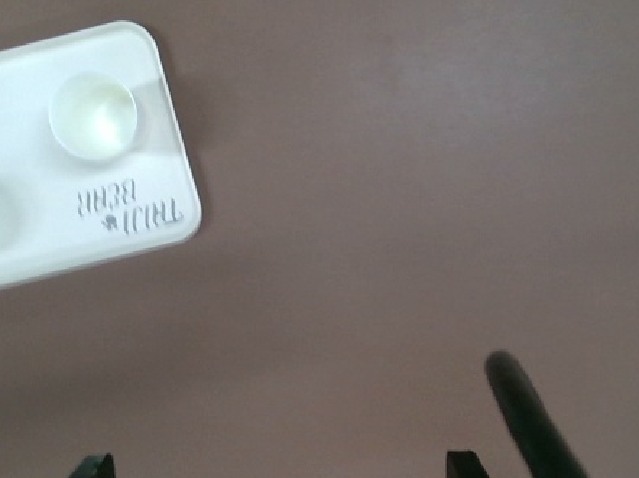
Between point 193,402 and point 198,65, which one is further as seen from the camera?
point 193,402

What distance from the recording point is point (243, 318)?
59.4 centimetres

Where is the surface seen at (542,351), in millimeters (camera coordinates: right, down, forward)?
(244, 123, 607)

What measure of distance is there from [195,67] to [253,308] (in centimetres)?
25.2

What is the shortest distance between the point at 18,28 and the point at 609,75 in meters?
0.591

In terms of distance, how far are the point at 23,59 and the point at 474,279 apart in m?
0.508

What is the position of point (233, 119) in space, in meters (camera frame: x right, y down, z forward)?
(-0.087, -0.120, 0.567)

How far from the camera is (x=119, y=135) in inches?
22.08

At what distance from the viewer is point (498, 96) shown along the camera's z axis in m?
0.569

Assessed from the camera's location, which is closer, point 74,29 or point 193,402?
point 74,29

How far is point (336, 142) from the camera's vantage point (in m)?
0.572

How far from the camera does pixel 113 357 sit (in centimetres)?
59.6

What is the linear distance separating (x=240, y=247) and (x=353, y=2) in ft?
0.884

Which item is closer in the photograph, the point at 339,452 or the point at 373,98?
the point at 373,98

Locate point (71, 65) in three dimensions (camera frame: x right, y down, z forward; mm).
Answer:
(-244, -171, 552)

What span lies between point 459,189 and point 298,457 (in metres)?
0.341

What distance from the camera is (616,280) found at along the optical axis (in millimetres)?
598

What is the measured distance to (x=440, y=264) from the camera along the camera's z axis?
591mm

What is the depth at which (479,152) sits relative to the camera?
576mm

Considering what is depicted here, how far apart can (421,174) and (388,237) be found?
7.4 cm

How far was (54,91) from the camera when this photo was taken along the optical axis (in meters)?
0.556
